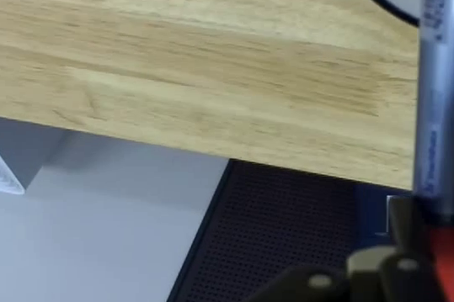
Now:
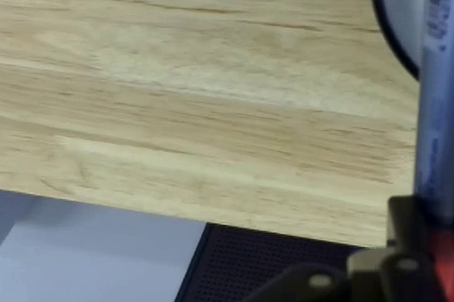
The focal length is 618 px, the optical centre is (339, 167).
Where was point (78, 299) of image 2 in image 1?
[101, 239]
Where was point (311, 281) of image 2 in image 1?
on the gripper
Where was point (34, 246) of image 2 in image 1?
[60, 189]
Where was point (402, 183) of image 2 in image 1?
[387, 117]
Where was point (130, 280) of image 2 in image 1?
[150, 223]
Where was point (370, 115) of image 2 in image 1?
[353, 47]
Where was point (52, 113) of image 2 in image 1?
[61, 44]
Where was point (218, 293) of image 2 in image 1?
[233, 237]
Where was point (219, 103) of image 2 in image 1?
[213, 34]
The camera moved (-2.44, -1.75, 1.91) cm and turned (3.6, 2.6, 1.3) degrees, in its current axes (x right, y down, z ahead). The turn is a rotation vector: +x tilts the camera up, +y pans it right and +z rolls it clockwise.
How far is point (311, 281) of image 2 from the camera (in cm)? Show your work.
In image 1: it moves with the camera, so can't triangulate
Depth ≈ 11.9 cm
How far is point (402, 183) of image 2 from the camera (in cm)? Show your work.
In image 1: (387, 117)
Lens distortion: small
With the camera's turn undone = (387, 117) rotated by (-3.6, -2.6, -1.3) degrees = (358, 155)
Shift in x = 358 − 402 = -44 px
Pixels from centre = 358 − 339 = 19 px
Depth = (focal length × move right − pixels from centre × move ahead) / shift = (618 × (-2.44) − 19 × 1.91) / (-44) = (-1507.92 − 36.29) / (-44) = -1544.21 / (-44) = 35.1 cm
